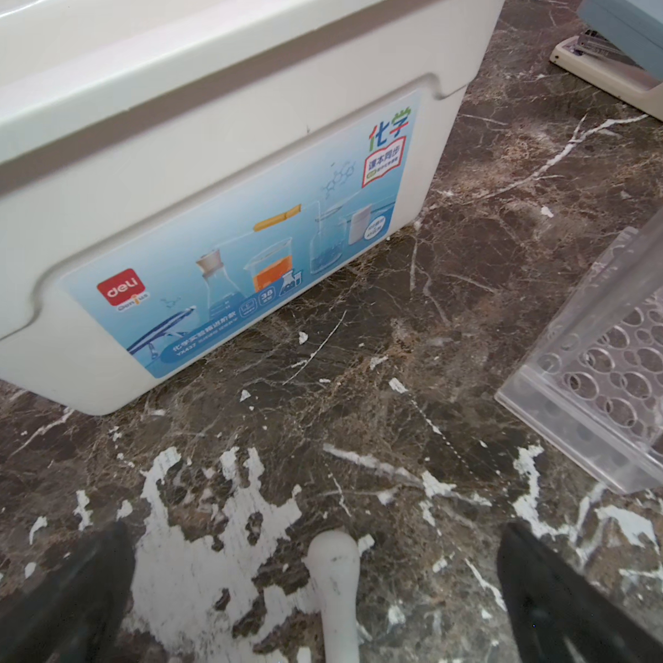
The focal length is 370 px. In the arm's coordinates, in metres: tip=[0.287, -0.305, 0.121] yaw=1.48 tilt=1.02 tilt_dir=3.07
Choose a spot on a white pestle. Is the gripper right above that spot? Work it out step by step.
White pestle: at (331, 560)
Going straight down, the gripper lands at: (314, 560)
Offset right in the image ~ 0.008 m
Offset up in the image ~ 0.001 m
Image right, in the arm's axes = (cos(yaw), sin(yaw)) = (cos(1.48), sin(1.48)) = (0.091, 0.996)
Image up, in the arm's axes = (-sin(yaw), cos(yaw)) = (-0.996, 0.091)
Move = offset right * image right + offset up * image up = 0.008 * (0.091, 0.996) + 0.001 * (-0.996, 0.091) = (0.000, 0.008) m
Goal = tip + move = (0.287, -0.305) + (0.000, 0.008) = (0.287, -0.297) m
Length of the move = sqrt(0.000**2 + 0.008**2) = 0.008 m
Lined up (within 0.02 m)? 0.008 < 0.02, so yes
